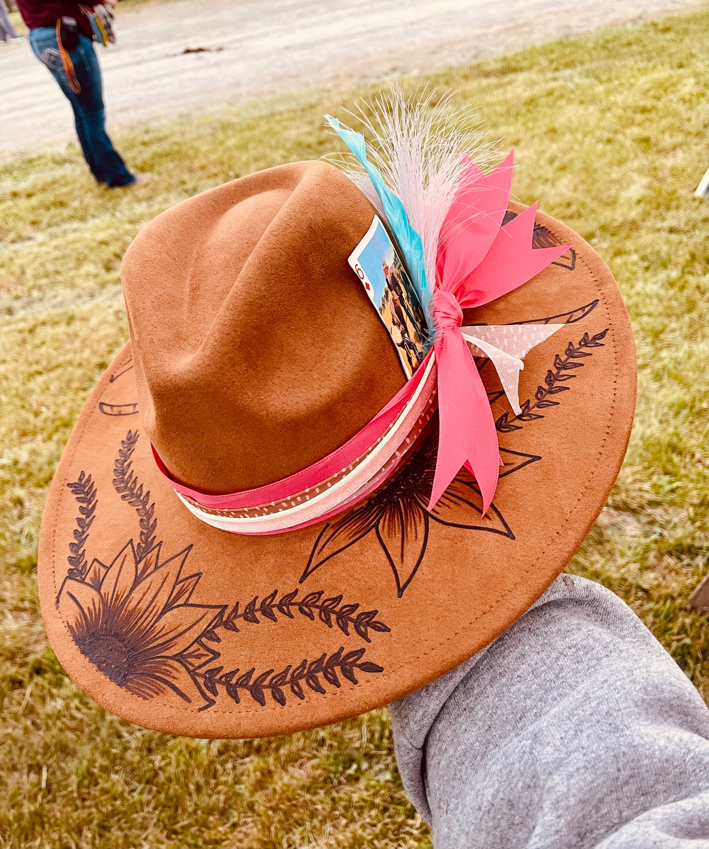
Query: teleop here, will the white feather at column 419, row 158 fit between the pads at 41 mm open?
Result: No
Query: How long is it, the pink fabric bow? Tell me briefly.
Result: Estimated 215 mm.
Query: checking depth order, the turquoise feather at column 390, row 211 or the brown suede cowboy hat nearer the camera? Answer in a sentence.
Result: The nearer one is the brown suede cowboy hat.
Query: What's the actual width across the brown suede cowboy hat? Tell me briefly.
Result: Something like 341 mm.
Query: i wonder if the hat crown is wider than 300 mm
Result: No
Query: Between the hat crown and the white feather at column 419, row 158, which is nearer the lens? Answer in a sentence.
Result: It looks like the hat crown is nearer.
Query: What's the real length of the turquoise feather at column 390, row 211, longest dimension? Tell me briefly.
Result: Approximately 126 mm.
